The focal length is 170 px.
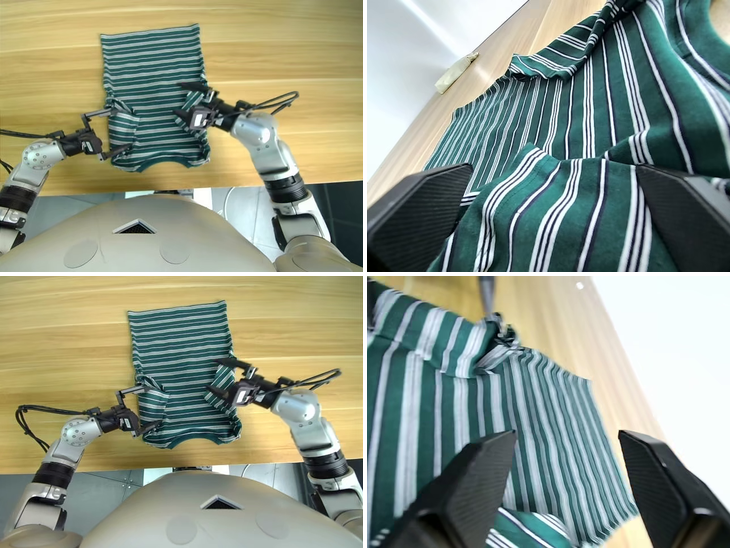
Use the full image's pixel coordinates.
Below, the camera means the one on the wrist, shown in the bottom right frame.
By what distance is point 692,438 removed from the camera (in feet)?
1.99

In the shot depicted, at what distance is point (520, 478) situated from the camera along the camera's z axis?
7.52 inches

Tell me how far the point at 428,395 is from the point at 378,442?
2.07 inches

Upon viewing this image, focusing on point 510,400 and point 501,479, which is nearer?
point 501,479

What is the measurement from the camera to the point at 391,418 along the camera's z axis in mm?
135

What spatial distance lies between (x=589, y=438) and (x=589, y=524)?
0.448 ft

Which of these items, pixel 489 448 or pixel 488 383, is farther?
pixel 488 383

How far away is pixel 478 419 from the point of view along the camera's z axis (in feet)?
0.59

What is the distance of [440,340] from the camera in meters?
0.17

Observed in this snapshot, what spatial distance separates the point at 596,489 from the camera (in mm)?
270

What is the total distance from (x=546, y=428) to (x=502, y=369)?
0.10 meters

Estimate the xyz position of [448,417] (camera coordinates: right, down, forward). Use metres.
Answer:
(-0.100, -0.005, 0.163)

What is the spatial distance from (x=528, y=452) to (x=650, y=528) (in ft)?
0.52

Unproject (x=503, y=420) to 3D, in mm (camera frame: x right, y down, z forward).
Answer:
(-59, -1, 201)

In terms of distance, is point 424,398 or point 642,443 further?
point 424,398

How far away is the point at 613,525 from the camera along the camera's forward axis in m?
0.26

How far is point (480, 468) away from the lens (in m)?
0.07
